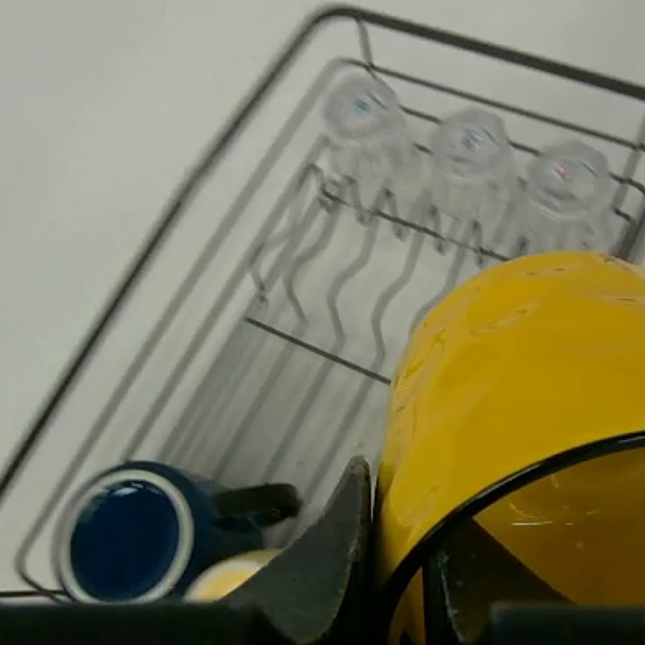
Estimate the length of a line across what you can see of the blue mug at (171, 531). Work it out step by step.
Physical size: about 10.6 cm
Edge pixels: (57, 531), (262, 531)
Apparent size = 262 - 57 = 205 px
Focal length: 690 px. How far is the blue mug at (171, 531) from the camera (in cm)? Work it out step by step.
Depth = focal length * physical size / apparent size = 690 * 10.6 / 205 = 35.7 cm
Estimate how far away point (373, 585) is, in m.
0.083
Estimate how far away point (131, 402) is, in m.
0.489
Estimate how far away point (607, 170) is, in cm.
39.0
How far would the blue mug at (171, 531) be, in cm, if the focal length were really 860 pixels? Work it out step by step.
Depth = focal length * physical size / apparent size = 860 * 10.6 / 205 = 44.5 cm
